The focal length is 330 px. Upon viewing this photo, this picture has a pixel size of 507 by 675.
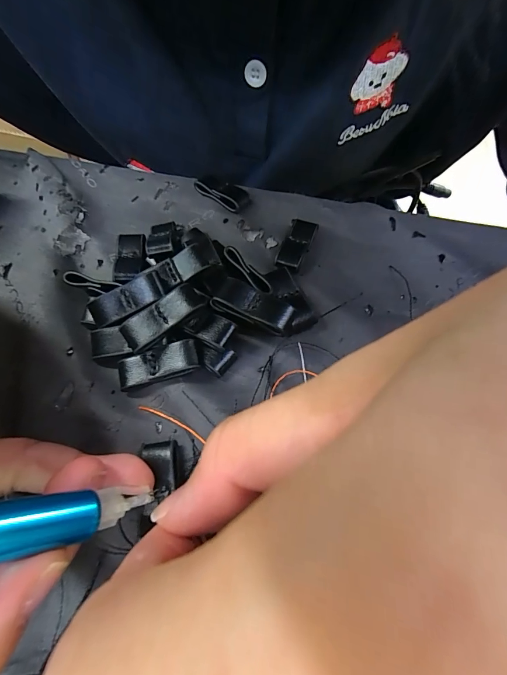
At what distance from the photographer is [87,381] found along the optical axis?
0.111 m

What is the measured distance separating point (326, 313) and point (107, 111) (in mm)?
187

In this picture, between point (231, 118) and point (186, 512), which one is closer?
point (186, 512)

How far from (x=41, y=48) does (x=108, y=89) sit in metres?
0.033

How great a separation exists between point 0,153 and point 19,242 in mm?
70

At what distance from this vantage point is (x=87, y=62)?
0.573 ft

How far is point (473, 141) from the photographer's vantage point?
0.215 m

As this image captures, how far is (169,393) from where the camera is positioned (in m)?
0.110

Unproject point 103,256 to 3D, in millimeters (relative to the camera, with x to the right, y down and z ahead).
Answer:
(-64, -35, 140)

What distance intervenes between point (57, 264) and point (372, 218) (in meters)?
0.139

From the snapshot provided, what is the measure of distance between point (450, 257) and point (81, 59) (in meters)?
0.210

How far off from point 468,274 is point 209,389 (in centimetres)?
10.8

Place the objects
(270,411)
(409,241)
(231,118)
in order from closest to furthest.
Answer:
(270,411) → (409,241) → (231,118)

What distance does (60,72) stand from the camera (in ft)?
0.587

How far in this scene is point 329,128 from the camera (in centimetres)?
18.7

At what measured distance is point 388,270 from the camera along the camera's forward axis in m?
0.138

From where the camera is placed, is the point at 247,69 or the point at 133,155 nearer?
the point at 247,69

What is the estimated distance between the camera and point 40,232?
5.65 inches

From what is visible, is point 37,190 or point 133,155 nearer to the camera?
point 37,190

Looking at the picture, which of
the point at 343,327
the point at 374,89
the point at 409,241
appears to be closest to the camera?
the point at 343,327

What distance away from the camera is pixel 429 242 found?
13.8cm

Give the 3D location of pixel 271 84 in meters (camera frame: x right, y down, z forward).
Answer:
(0.010, -0.141, 0.183)

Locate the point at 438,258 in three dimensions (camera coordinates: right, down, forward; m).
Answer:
(0.076, -0.033, 0.135)
